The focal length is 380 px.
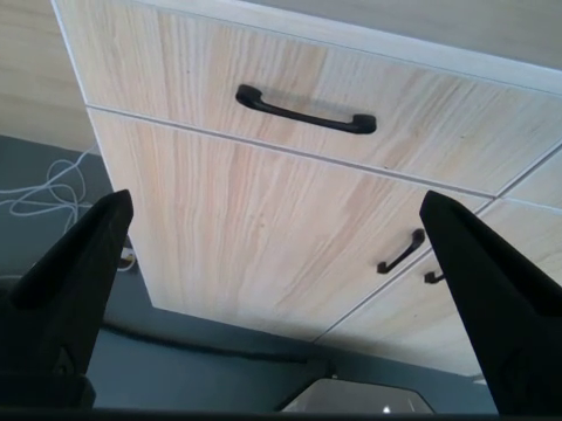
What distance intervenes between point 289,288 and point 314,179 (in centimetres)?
33.6

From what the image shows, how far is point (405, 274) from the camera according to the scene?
604 mm

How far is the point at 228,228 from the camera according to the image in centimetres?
55.5

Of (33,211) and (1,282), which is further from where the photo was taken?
(33,211)

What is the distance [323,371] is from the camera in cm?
101.0

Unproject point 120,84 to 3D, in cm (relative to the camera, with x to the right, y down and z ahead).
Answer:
(-14.9, -11.7, 34.7)

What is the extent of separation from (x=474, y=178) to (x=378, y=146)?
0.346 ft

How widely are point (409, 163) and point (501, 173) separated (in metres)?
0.087

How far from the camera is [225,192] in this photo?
18.85 inches

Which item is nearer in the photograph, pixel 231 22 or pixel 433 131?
pixel 231 22

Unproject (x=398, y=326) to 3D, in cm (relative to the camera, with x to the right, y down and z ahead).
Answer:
(24.2, 24.2, 82.2)

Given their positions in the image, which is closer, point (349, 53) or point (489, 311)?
point (489, 311)

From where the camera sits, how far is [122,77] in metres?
0.340

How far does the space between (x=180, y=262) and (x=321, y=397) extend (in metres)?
0.431

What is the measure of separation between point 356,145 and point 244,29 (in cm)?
15.5

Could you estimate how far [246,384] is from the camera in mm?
954

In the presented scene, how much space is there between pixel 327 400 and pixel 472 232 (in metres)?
0.821

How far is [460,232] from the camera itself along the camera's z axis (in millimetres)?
114

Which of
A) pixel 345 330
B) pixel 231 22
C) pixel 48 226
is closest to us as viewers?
pixel 231 22

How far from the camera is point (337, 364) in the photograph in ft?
3.382

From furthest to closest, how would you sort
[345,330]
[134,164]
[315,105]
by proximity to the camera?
[345,330]
[134,164]
[315,105]

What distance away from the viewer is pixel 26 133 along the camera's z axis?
111.6 centimetres

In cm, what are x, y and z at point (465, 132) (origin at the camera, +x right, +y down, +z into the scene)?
(16.0, -6.8, 35.2)
